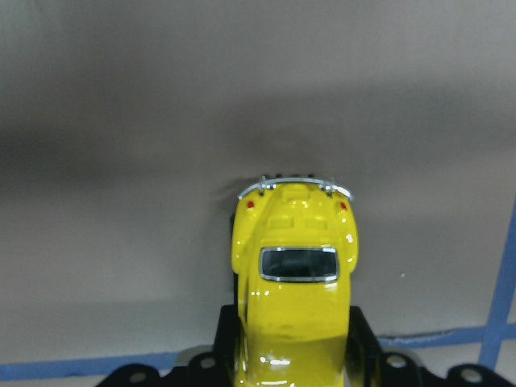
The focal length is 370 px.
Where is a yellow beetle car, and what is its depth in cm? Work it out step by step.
Pixel: (294, 243)
Edges: (236, 282), (349, 282)
Apparent span = 349 - 236 = 113 px
Real span ~ 4.1 cm
Distance from the camera = focal length * real span / apparent span = 370 * 4.1 / 113 = 13.4 cm
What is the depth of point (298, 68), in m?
0.13
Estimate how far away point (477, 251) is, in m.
0.17
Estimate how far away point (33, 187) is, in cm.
14.4
